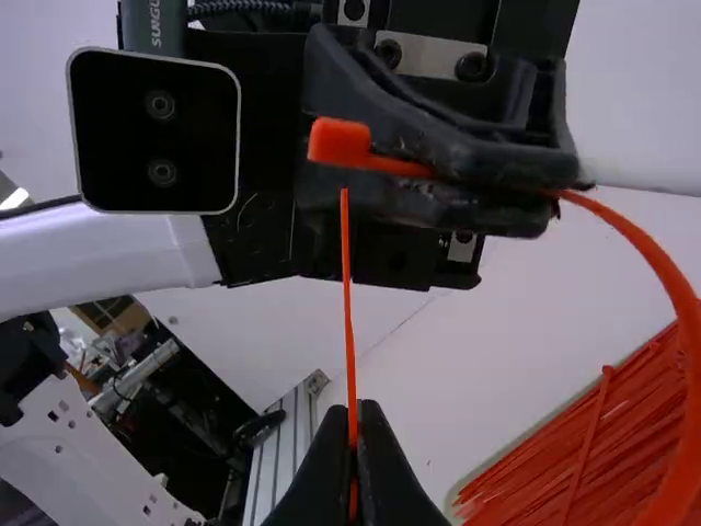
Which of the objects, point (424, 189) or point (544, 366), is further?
point (544, 366)

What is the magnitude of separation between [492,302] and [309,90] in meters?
0.64

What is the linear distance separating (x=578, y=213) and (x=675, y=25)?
1.034ft

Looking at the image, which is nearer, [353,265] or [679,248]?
[353,265]

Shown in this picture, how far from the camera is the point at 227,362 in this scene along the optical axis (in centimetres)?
83.8

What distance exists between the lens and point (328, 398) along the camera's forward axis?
811 millimetres

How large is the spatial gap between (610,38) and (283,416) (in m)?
0.78

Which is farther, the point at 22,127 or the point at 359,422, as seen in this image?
the point at 22,127

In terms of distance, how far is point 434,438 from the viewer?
0.55 meters

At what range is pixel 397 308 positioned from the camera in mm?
836

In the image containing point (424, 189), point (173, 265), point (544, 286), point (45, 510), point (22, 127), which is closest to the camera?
point (424, 189)

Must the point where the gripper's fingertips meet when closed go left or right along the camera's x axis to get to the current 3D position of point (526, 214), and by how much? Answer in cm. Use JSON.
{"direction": "right", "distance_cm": 2.1}

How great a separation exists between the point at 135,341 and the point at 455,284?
2.12m

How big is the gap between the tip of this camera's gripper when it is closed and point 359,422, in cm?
1.6

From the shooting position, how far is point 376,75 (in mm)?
86

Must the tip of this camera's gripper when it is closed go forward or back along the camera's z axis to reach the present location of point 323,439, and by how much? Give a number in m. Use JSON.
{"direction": "back", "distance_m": 0.021}

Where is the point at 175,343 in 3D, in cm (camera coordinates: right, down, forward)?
(-71.3, 30.5, 173.3)

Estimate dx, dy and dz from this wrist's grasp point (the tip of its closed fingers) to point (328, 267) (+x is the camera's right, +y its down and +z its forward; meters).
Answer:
(-0.008, -0.035, 0.040)

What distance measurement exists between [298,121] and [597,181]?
0.82 m

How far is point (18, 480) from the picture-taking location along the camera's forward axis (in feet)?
0.98

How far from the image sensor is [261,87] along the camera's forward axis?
130 mm

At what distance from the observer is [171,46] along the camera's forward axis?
11.6 centimetres

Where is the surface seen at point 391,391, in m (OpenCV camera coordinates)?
(0.064, 0.200, 0.694)

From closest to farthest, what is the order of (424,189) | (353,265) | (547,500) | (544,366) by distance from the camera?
(424,189)
(353,265)
(547,500)
(544,366)

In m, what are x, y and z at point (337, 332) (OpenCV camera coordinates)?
(-0.027, 0.125, 0.837)

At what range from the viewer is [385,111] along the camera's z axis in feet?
0.23

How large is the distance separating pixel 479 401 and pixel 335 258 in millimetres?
479
